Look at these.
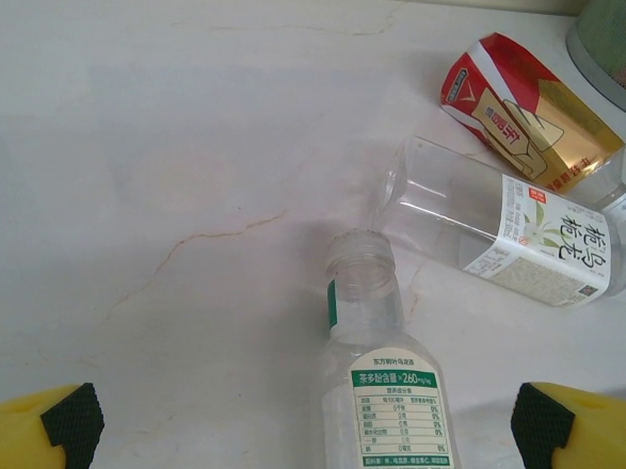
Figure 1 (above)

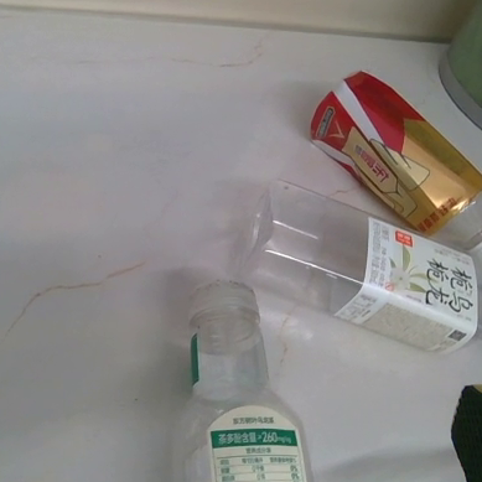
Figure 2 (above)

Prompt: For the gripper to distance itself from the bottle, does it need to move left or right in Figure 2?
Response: left

